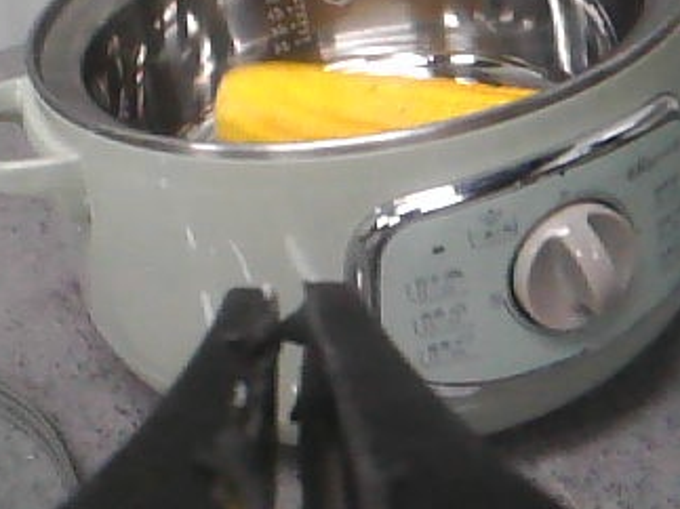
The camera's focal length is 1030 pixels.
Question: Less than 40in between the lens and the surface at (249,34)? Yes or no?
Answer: yes

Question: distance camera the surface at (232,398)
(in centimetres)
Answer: 9.1cm

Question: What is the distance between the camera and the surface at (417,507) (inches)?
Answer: 2.8in

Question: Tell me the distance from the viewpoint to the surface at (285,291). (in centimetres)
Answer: 30.7cm

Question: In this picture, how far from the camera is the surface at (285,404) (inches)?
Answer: 8.2in

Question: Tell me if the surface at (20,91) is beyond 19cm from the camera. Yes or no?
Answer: yes

